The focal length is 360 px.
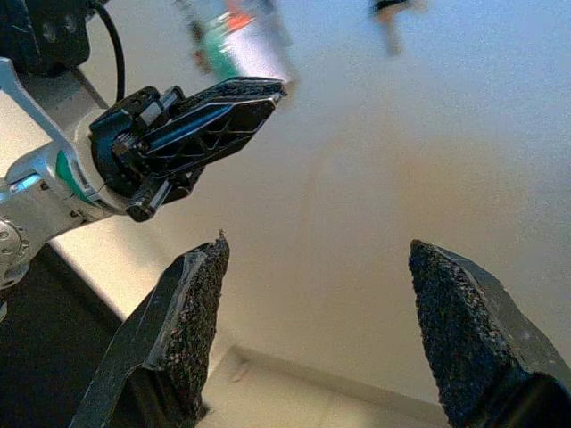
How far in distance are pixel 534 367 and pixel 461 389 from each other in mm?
18

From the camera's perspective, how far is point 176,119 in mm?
186

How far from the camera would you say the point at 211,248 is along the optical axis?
0.100m

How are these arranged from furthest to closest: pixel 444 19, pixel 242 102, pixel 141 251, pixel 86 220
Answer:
pixel 141 251
pixel 444 19
pixel 86 220
pixel 242 102

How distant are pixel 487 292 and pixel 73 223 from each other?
23.9cm

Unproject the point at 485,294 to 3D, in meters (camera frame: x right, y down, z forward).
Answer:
(0.045, 0.019, 0.081)

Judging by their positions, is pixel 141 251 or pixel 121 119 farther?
pixel 141 251

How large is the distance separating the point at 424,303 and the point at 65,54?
203mm

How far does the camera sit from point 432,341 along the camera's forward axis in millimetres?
94

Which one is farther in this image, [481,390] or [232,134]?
[232,134]

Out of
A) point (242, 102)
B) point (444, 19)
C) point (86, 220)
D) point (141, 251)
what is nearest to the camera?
point (242, 102)

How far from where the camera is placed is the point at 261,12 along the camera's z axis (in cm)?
44.4

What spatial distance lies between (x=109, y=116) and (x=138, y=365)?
16.3cm

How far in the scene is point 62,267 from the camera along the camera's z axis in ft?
2.661

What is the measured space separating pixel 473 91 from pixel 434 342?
380mm

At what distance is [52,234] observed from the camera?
0.239 metres

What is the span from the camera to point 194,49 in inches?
20.44

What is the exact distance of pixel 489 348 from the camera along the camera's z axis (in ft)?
0.227

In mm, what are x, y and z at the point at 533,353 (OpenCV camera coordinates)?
(46, 26, 67)

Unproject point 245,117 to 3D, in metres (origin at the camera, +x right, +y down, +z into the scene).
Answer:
(-0.019, -0.045, 0.174)

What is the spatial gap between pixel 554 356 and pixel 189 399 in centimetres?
7.1

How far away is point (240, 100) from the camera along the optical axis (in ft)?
0.563

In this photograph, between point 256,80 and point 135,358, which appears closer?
point 135,358
